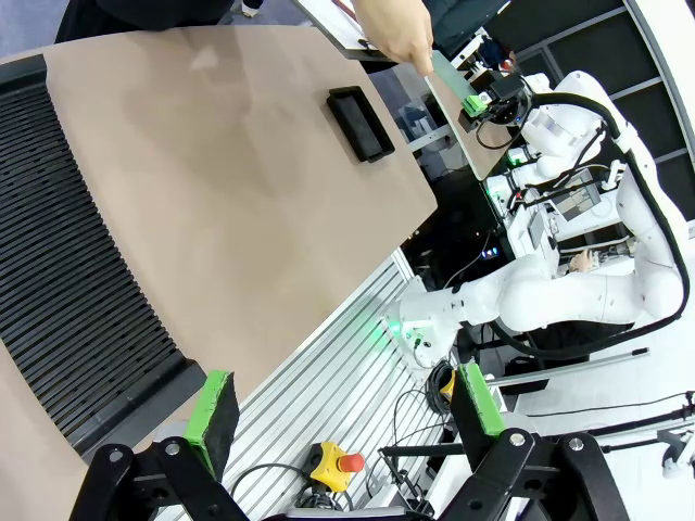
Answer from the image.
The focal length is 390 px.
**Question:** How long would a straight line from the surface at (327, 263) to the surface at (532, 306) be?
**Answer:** Approximately 18 inches

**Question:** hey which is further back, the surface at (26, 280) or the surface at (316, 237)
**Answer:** The surface at (316, 237)

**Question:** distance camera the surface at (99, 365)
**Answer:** Approximately 14 inches

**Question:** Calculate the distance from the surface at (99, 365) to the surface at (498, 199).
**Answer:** Approximately 78 inches

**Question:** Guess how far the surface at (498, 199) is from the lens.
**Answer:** Approximately 77 inches

